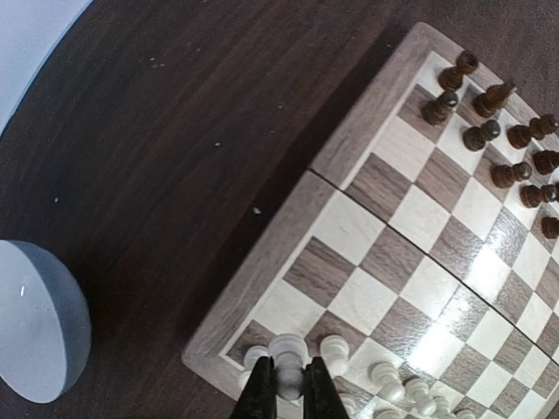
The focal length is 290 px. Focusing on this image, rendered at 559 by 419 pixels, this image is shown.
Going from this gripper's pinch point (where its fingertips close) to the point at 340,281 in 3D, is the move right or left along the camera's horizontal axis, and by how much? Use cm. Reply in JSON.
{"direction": "right", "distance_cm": 2.8}

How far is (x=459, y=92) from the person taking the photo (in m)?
0.161

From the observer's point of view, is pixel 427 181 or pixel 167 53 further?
pixel 167 53

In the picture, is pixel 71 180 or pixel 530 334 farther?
pixel 71 180

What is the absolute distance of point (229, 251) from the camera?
18.9 cm

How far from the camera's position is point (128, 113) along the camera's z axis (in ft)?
0.648

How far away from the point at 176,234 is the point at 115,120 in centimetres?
10.8

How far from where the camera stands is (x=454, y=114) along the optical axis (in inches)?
6.31

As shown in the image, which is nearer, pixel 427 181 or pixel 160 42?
pixel 427 181

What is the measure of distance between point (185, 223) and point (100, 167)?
89mm

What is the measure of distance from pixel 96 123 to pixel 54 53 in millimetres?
128

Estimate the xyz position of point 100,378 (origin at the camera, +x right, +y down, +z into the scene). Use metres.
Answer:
(-0.160, 0.137, 0.190)

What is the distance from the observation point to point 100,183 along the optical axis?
19.6 centimetres

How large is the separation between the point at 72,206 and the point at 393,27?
29.6cm

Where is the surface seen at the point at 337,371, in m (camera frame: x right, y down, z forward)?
(0.025, 0.077, 0.133)

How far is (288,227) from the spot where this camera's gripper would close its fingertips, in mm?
84

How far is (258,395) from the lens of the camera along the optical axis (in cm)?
6.8

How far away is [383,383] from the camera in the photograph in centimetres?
14.3

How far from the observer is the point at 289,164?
0.189 metres

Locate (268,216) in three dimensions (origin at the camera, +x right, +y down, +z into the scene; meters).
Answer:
(-0.012, -0.001, 0.189)

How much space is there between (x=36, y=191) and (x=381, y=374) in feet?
1.020

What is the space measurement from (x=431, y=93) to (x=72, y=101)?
0.948 feet

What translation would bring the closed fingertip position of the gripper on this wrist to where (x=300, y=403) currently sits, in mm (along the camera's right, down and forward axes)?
(7, 63, 65)

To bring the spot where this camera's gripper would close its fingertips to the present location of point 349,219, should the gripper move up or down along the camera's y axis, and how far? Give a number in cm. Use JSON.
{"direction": "up", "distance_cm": 5.2}

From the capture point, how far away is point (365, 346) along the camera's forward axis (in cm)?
15.7
